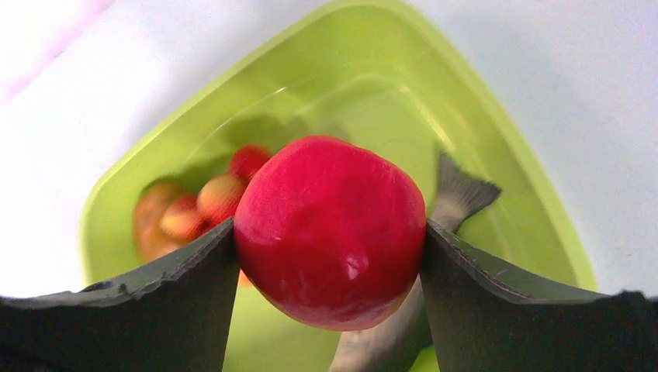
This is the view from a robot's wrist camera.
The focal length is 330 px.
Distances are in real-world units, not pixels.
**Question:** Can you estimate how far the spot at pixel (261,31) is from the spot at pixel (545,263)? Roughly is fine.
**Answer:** around 13 in

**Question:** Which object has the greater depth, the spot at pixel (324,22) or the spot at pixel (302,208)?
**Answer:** the spot at pixel (324,22)

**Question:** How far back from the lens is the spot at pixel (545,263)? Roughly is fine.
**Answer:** around 8 in

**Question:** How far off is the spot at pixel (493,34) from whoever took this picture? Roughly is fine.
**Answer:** around 11 in

